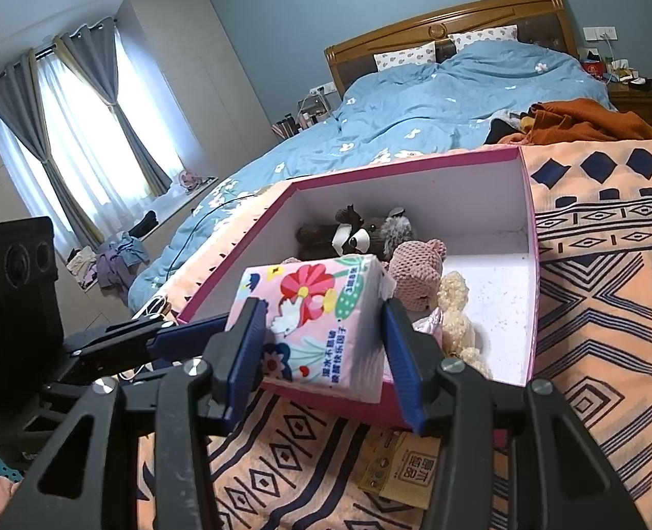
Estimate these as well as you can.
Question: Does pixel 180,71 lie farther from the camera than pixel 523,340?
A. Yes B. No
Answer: A

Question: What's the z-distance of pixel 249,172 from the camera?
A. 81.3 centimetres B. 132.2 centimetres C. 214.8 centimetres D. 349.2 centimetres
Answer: B

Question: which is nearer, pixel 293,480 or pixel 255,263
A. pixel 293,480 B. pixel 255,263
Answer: A

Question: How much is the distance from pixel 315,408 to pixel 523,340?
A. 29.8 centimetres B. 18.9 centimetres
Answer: B

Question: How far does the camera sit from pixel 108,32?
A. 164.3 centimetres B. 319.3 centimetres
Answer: A

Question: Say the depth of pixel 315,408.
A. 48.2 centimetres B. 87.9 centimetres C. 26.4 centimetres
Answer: C

